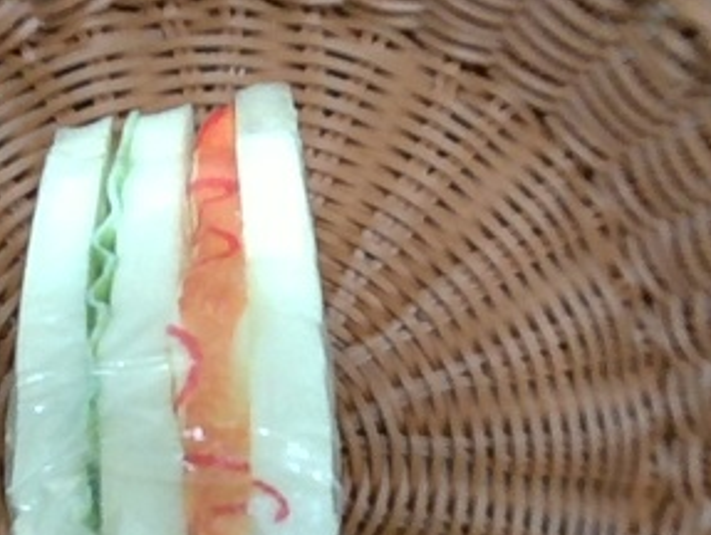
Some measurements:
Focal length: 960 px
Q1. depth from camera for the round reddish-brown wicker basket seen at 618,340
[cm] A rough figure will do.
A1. About 24 cm.

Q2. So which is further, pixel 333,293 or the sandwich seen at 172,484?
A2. Probably pixel 333,293.

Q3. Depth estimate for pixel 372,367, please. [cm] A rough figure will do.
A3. It's 24 cm away.

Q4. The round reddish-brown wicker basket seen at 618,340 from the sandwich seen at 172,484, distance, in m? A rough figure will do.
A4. 0.14 m

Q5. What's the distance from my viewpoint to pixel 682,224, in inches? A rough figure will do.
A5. I'd say 9 in.

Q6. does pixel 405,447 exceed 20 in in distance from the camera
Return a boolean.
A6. False

